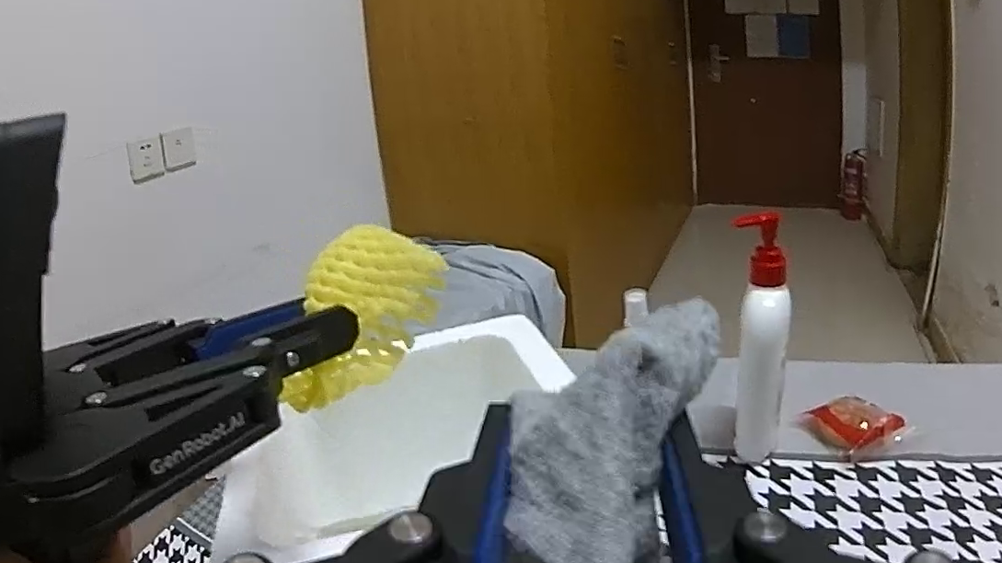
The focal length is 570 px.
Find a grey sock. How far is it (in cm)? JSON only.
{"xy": [586, 444], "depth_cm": 9.6}
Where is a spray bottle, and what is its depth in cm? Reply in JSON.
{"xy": [765, 303], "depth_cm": 39.0}
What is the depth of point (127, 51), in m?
0.78
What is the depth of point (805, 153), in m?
3.58
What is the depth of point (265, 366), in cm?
15.6
